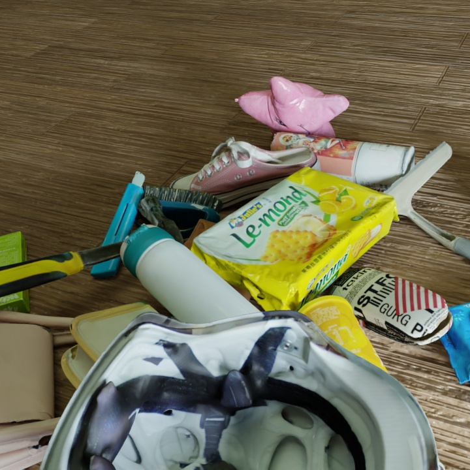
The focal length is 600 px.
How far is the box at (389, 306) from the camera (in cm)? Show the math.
Opposite edges: (333, 283), (448, 330)
Physical size across the view ~ 13.8 cm
Apparent size = sqrt((448 - 333)**2 + (330 - 283)**2) = 124 px
Depth = focal length * physical size / apparent size = 600 * 13.8 / 124 = 66.8 cm
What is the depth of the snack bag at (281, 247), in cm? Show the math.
Opposite edges: (234, 286), (378, 191)
Physical size across the view ~ 21.3 cm
Apparent size = sqrt((378 - 234)**2 + (286 - 191)**2) = 173 px
Depth = focal length * physical size / apparent size = 600 * 21.3 / 173 = 73.9 cm
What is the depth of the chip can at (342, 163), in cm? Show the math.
Opposite edges: (270, 148), (413, 164)
Physical size across the view ~ 22.2 cm
Apparent size = sqrt((413 - 270)**2 + (164 - 148)**2) = 144 px
Depth = focal length * physical size / apparent size = 600 * 22.2 / 144 = 92.5 cm
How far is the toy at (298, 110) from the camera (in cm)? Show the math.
Opposite edges: (234, 99), (333, 128)
Physical size across the view ~ 16.8 cm
Apparent size = sqrt((333 - 234)**2 + (128 - 99)**2) = 103 px
Depth = focal length * physical size / apparent size = 600 * 16.8 / 103 = 97.9 cm
